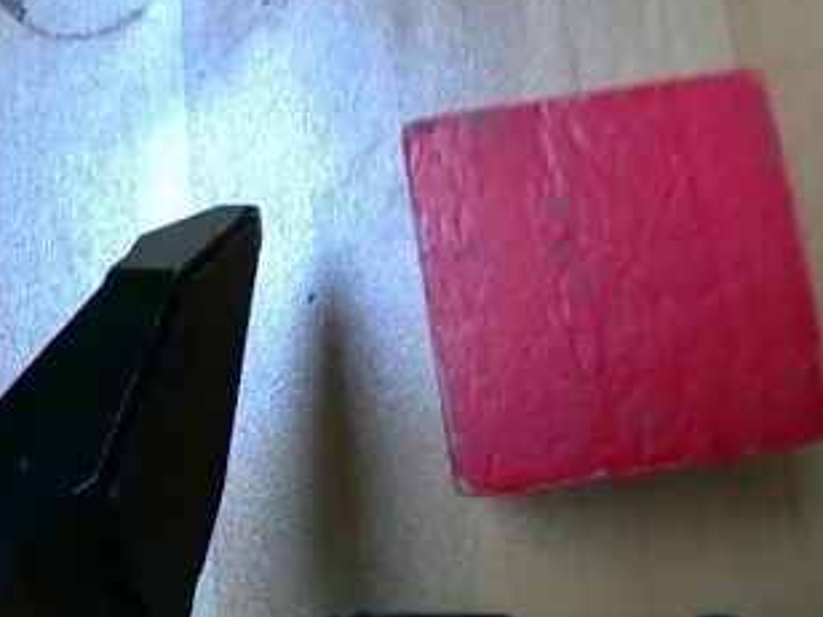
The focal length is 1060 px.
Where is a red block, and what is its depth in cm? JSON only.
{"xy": [615, 273], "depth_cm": 10.7}
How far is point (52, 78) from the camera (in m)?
0.153
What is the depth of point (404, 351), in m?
0.144
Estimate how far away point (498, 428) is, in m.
0.105
